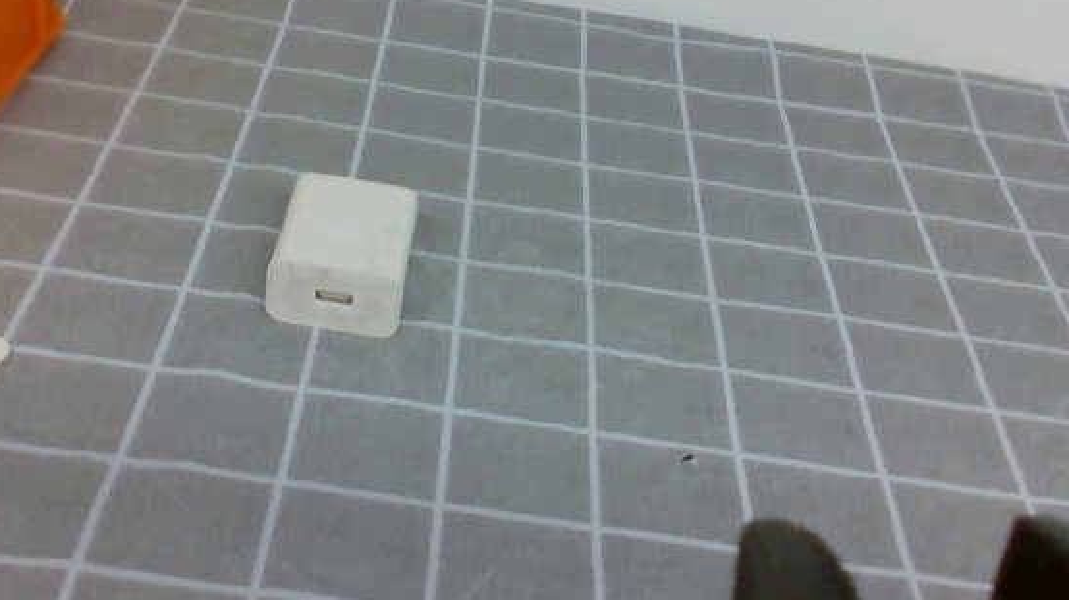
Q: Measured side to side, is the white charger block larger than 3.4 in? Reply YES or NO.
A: NO
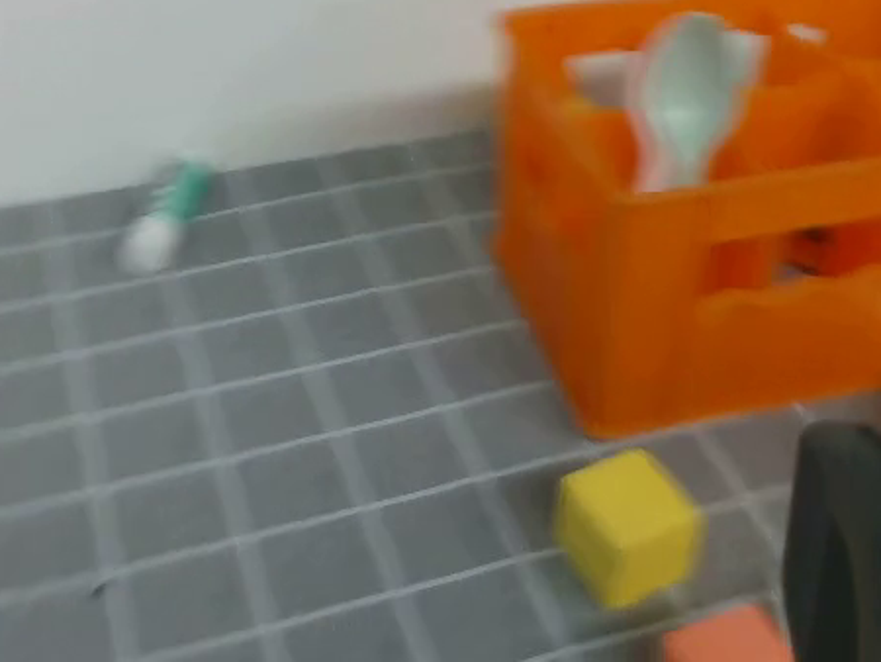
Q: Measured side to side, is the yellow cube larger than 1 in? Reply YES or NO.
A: YES
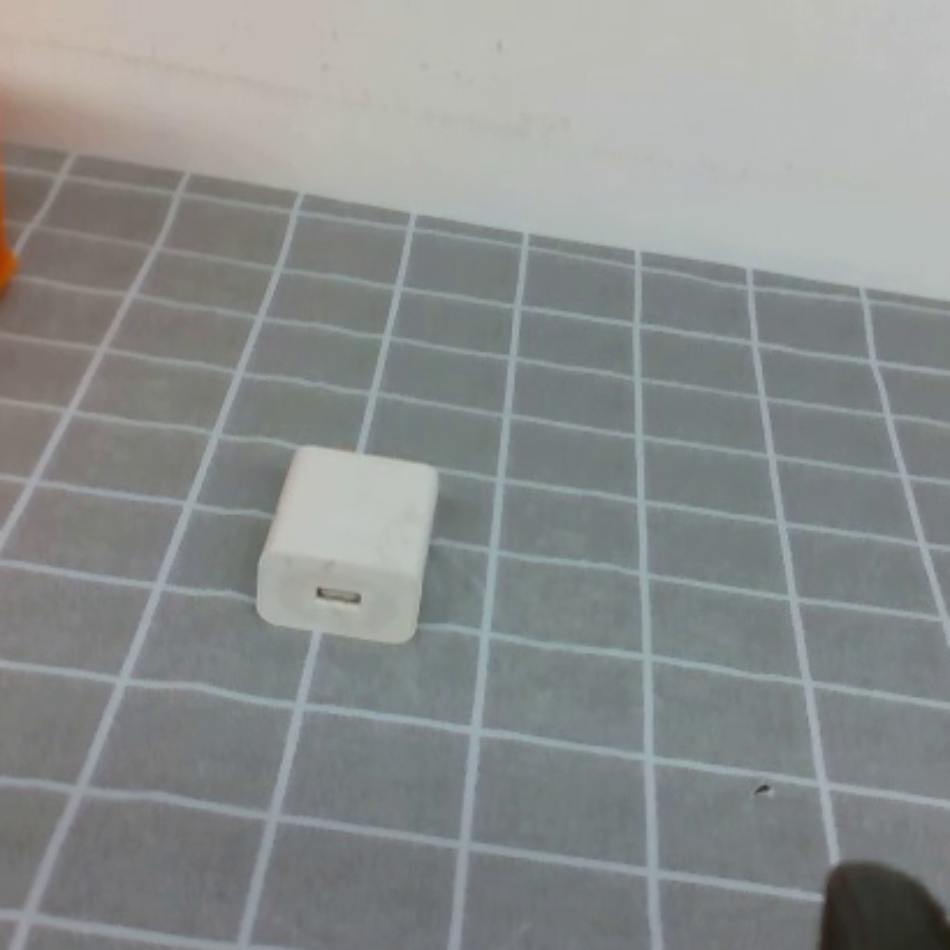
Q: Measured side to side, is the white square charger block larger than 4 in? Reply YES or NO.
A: NO
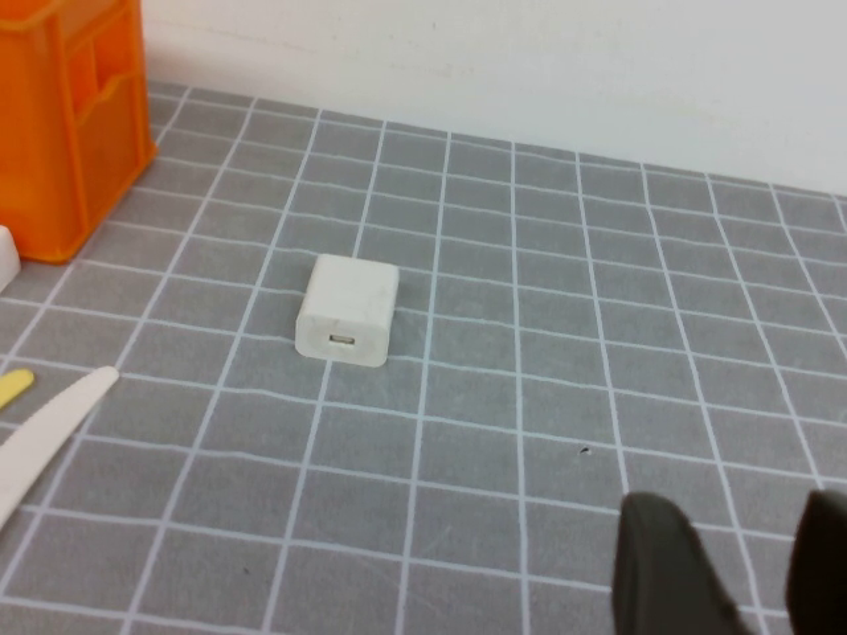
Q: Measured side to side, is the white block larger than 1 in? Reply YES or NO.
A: YES
